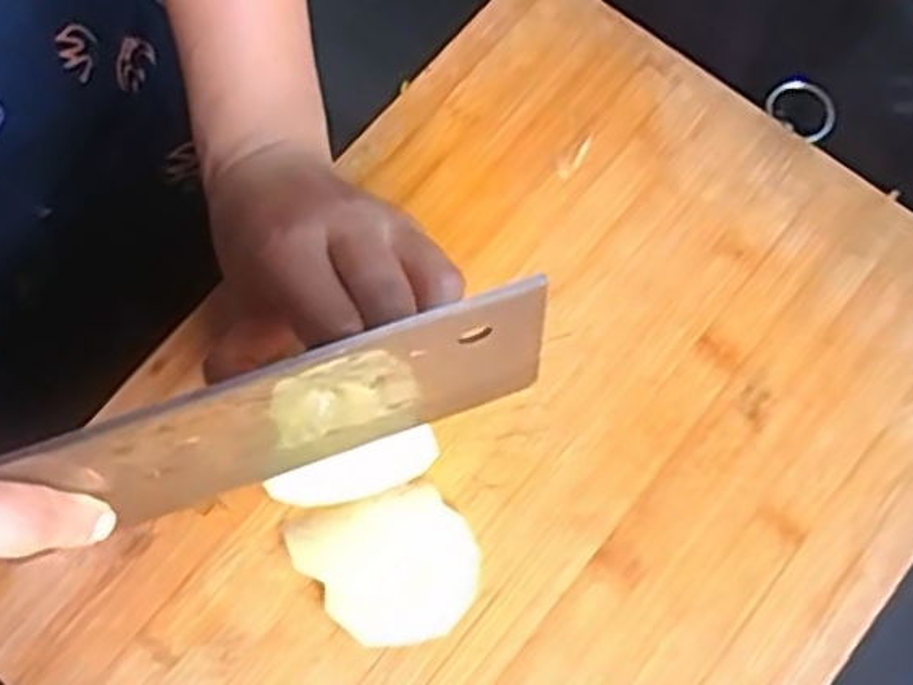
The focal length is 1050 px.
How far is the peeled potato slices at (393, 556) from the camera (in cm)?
38.9
